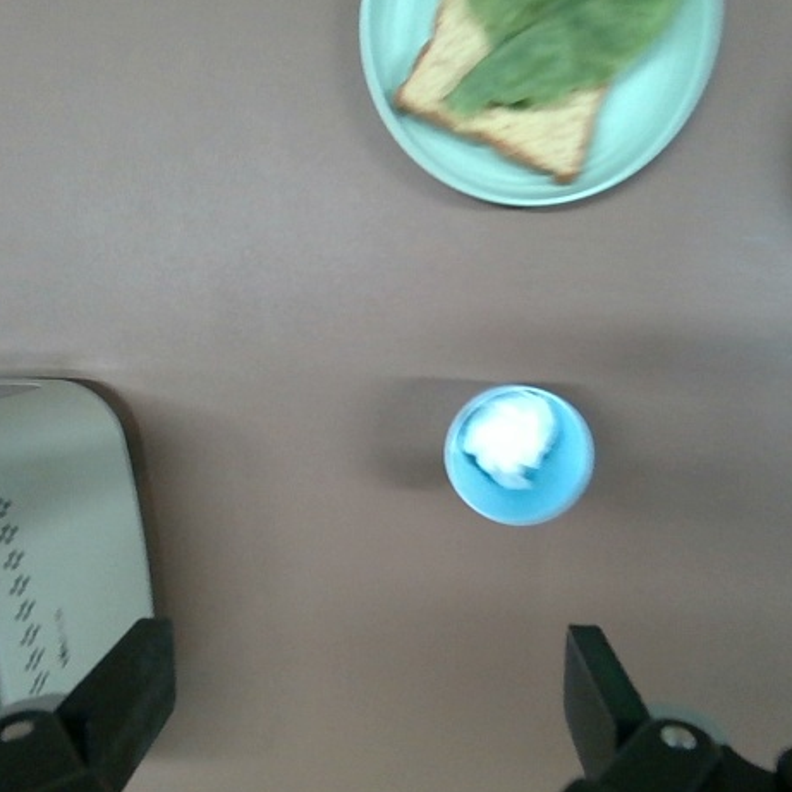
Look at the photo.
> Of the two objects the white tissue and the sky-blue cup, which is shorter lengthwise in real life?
the white tissue
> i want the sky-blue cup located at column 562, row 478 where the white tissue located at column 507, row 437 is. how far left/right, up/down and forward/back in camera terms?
left 28 mm / up 22 mm / forward 25 mm
